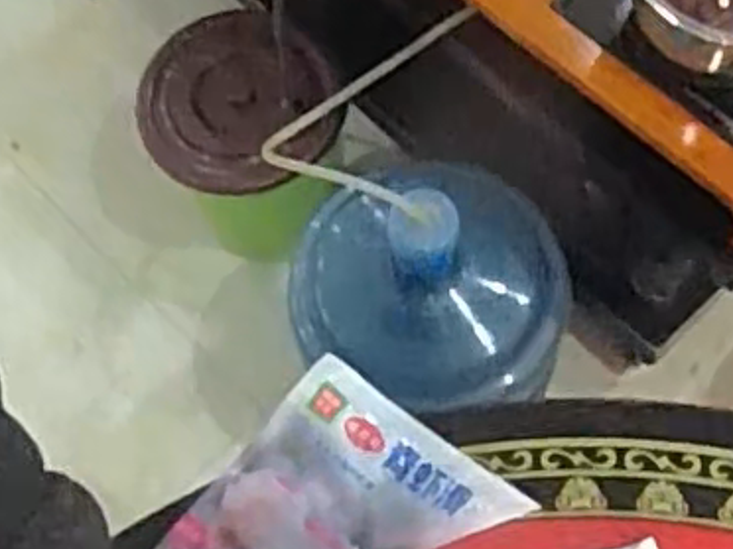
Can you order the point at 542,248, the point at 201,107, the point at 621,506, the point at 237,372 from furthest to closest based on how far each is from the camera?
the point at 237,372 → the point at 201,107 → the point at 542,248 → the point at 621,506

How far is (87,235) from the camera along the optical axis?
1.400 metres

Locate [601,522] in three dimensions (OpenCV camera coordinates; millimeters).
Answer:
(127, 134, 598)

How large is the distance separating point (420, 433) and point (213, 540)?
0.126 meters

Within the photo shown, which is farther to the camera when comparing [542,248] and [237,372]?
[237,372]

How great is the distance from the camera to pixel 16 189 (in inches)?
55.56

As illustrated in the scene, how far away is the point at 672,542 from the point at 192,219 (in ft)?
3.015

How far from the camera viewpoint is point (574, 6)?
932mm

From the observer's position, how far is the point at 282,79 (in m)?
1.130

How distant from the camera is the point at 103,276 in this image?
1.396 metres

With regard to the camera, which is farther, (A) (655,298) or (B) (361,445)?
(A) (655,298)

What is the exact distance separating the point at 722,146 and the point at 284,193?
62.3cm

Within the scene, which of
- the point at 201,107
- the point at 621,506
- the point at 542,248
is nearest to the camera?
the point at 621,506

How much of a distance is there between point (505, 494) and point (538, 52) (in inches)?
17.45

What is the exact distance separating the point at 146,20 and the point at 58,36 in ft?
0.426

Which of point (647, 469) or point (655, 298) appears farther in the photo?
point (655, 298)

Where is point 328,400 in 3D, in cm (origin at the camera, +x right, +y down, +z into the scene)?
(-2.2, 7.1, 63.1)

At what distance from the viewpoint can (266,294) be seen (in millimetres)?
1363

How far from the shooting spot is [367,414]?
627 mm

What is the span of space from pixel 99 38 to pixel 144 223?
283 mm

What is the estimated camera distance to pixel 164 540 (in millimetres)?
601

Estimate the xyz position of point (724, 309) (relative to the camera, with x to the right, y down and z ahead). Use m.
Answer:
(0.428, 0.042, 1.323)

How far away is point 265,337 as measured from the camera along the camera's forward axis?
1339 millimetres
